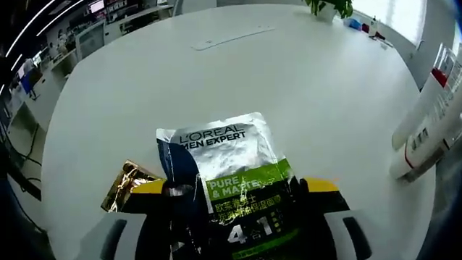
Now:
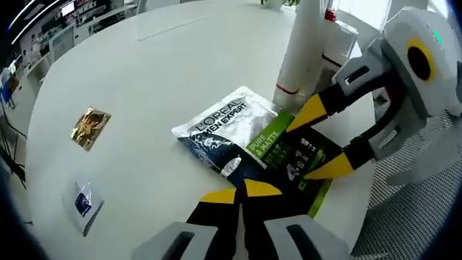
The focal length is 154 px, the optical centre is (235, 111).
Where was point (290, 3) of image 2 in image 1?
[341, 16]
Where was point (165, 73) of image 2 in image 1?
[272, 121]
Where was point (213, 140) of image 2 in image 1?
moved
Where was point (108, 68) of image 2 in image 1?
[161, 91]
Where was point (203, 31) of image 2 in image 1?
[284, 49]
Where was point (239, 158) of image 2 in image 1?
moved
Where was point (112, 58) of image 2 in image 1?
[162, 73]
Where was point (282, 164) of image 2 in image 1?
moved
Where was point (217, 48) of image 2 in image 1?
[318, 82]
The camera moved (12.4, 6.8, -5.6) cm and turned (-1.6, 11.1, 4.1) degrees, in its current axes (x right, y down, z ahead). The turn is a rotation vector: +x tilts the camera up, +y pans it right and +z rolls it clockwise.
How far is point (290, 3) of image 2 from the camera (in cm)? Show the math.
Same point in image 1: (341, 16)
Lens distortion: too large to triangulate
Estimated depth ≈ 83.5 cm
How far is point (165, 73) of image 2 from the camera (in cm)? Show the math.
Same point in image 1: (272, 121)
Lens distortion: too large to triangulate
Estimated depth ≈ 23.0 cm
